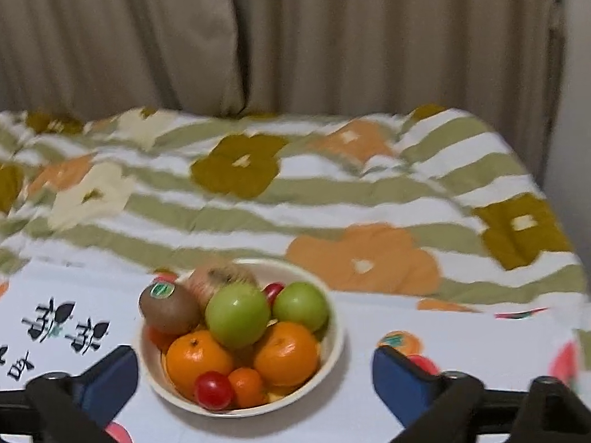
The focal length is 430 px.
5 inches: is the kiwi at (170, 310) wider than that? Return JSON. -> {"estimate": false}
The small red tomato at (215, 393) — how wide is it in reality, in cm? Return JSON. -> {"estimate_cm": 3.3}
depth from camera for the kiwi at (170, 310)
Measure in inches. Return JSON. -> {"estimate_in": 14.8}
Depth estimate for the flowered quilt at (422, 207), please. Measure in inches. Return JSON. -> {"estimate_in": 32.6}
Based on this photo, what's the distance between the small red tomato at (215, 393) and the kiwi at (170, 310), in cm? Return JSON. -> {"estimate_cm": 8.9}
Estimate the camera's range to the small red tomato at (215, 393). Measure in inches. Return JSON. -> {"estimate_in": 12.9}
